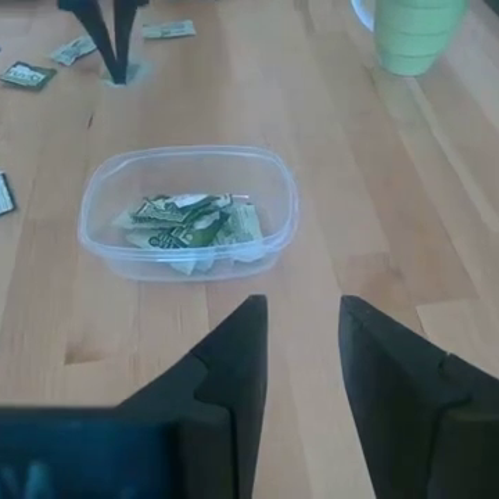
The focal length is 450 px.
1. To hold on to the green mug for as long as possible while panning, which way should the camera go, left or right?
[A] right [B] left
A
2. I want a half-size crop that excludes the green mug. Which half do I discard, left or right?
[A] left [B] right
B
